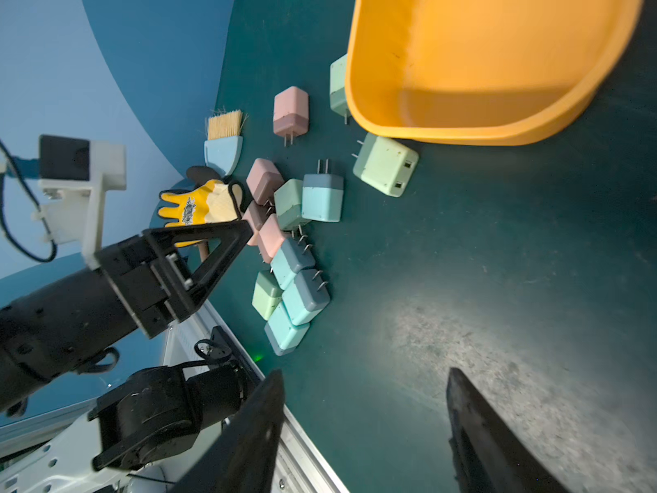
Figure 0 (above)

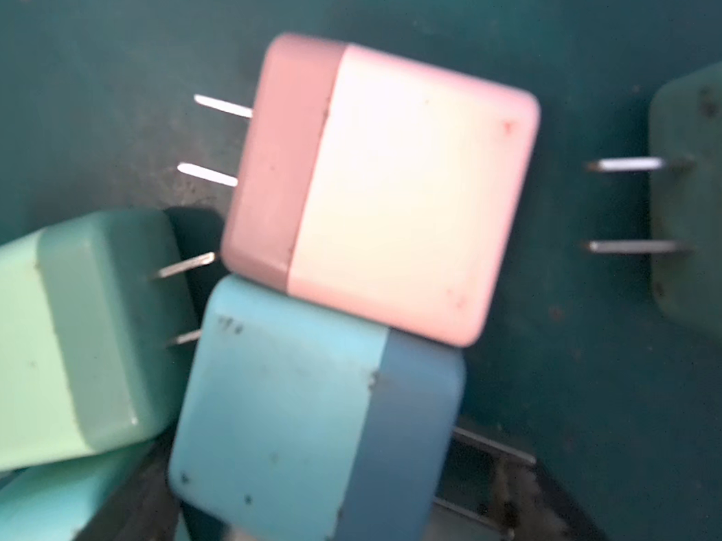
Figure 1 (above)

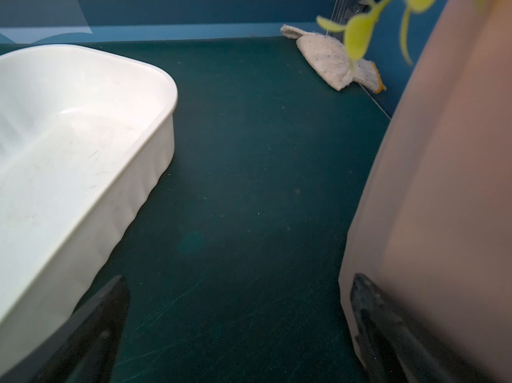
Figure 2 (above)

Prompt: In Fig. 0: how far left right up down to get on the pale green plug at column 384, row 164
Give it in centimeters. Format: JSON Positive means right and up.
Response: {"right_cm": 1.6, "up_cm": 3.3}

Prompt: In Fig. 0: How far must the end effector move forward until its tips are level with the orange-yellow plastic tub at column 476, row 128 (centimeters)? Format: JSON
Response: {"estimate_cm": 9.5}

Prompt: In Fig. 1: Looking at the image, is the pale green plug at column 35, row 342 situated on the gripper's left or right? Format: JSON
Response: {"estimate": "left"}

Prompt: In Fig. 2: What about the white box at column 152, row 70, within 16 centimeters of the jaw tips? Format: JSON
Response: {"estimate": false}

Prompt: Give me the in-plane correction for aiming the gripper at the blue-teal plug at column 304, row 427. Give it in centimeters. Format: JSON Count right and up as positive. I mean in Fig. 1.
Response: {"right_cm": -0.8, "up_cm": 2.5}

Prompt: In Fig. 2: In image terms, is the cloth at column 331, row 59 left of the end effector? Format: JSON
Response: {"estimate": false}

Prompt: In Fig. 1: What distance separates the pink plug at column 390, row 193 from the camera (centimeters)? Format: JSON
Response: {"estimate_cm": 7.5}

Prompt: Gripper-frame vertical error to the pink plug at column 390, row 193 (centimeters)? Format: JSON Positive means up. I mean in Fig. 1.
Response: {"up_cm": 5.7}

